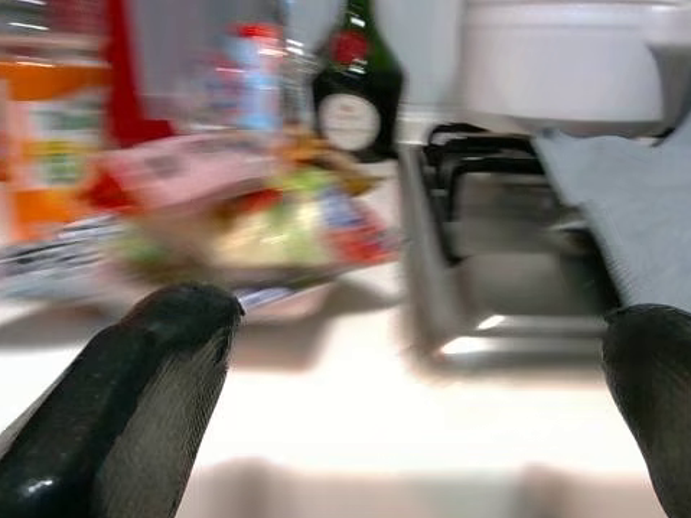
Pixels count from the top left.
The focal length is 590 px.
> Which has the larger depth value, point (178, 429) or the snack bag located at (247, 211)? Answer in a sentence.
Given point (178, 429) and the snack bag located at (247, 211), the farther one from the lens is the snack bag located at (247, 211).
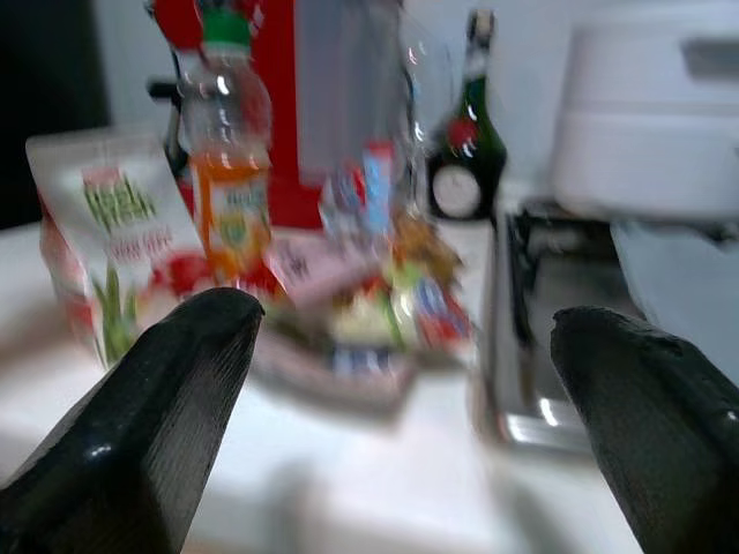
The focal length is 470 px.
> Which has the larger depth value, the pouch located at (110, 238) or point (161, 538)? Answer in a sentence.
Given the pouch located at (110, 238) and point (161, 538), the farther one from the lens is the pouch located at (110, 238).
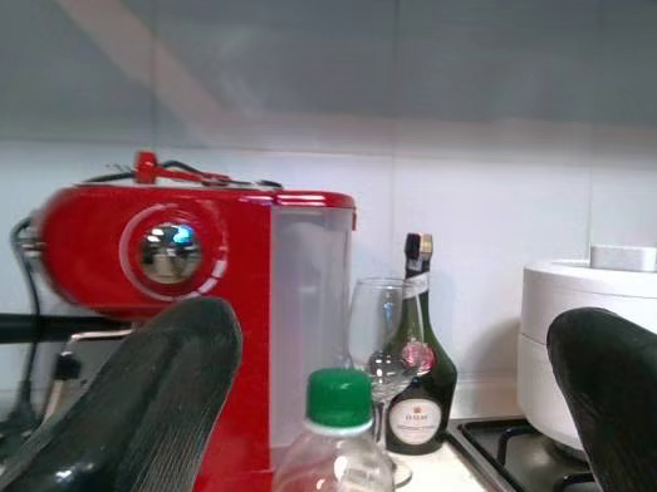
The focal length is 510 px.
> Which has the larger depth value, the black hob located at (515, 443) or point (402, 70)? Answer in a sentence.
Given the black hob located at (515, 443) and point (402, 70), the farther one from the lens is point (402, 70).
